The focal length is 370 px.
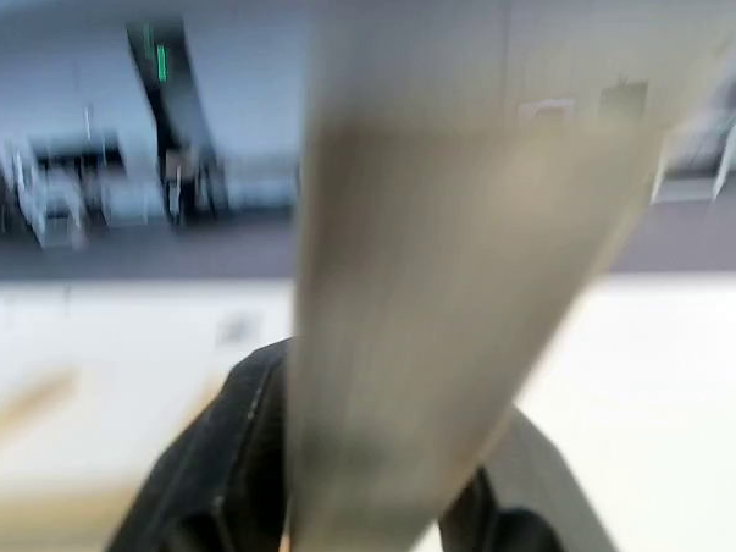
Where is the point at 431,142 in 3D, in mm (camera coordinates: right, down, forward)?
(8, -18, 50)

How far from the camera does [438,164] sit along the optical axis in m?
0.051

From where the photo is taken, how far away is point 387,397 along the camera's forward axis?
5.9 cm

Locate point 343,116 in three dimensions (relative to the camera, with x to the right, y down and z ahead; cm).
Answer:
(-0.4, -2.3, 5.7)

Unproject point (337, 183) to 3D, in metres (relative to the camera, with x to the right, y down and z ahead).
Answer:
(-0.005, -0.014, 0.056)

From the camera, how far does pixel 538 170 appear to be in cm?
4.8

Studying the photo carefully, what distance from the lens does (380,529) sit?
6.3cm

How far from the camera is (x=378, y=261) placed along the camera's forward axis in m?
0.055

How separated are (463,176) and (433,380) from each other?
31mm

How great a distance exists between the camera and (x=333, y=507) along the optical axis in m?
0.062

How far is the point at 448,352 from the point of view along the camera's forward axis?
0.057 metres

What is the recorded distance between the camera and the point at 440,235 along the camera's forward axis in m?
0.052

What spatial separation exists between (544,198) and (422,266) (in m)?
0.018

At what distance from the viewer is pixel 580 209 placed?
0.171 ft

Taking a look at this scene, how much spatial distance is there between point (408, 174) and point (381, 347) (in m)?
0.026

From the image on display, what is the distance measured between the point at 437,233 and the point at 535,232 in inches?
0.55
